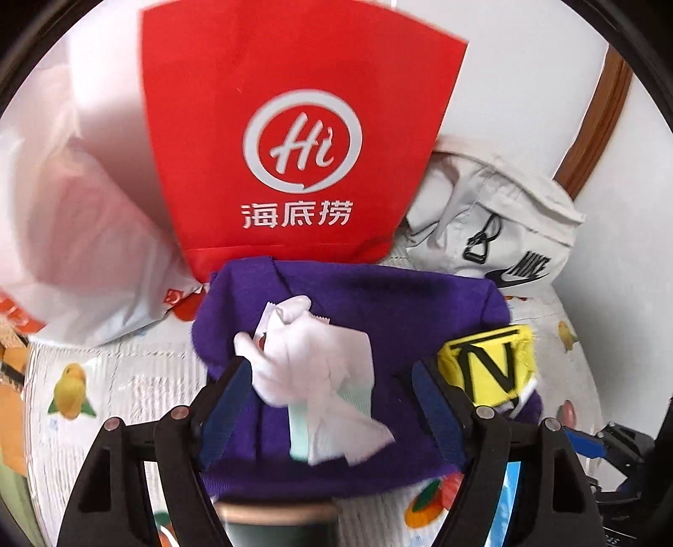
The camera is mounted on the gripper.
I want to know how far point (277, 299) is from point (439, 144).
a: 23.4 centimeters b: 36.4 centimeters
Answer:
a
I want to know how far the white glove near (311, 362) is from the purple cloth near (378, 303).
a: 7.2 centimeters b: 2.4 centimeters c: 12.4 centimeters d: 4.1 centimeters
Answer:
c
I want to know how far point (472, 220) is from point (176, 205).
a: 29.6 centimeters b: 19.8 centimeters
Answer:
a
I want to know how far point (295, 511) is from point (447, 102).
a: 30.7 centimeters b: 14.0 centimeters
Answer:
a
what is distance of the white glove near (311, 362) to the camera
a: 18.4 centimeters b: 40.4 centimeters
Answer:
a
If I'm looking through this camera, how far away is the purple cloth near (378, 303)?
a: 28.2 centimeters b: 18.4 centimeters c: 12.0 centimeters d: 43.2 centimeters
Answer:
a
